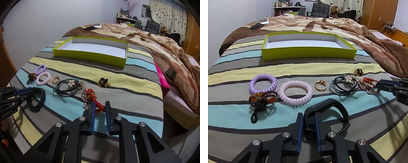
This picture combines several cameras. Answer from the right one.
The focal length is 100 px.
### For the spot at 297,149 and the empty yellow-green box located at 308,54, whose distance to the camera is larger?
The empty yellow-green box located at 308,54

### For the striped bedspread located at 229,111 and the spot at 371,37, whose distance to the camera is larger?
The spot at 371,37

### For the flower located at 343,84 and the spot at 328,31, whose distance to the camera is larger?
The spot at 328,31

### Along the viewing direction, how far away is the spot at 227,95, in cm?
13.9 centimetres

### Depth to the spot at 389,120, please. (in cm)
13.0 centimetres

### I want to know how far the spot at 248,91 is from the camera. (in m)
0.155 metres

